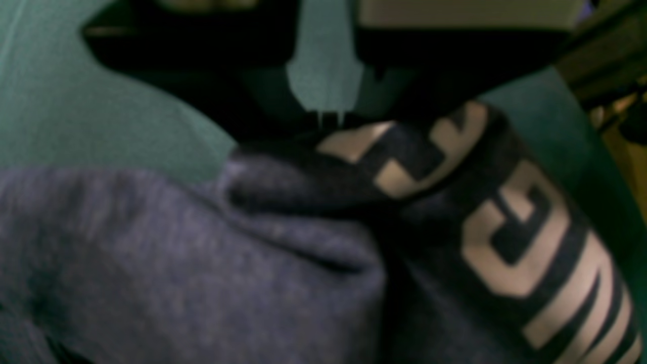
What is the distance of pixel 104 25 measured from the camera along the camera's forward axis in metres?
0.04
